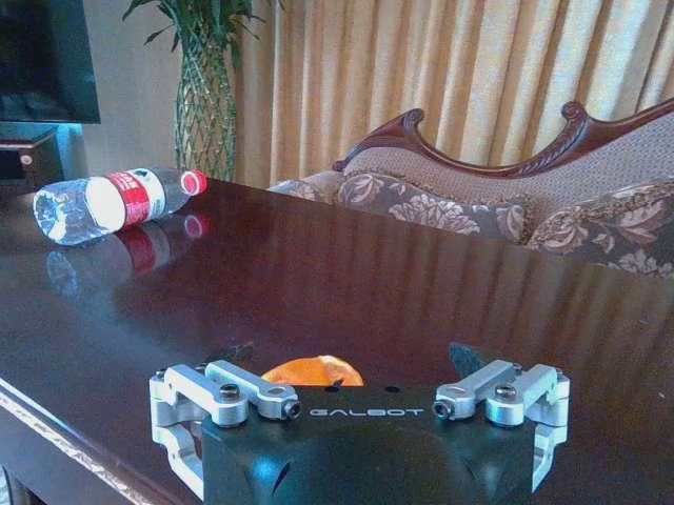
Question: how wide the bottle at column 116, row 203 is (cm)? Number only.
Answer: 6.0

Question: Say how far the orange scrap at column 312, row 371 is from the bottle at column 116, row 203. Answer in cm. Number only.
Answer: 32.5

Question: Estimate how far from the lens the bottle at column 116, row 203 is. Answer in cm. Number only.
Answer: 43.8

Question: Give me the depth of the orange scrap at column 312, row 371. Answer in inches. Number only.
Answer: 9.1

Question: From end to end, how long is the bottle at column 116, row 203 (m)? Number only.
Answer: 0.204

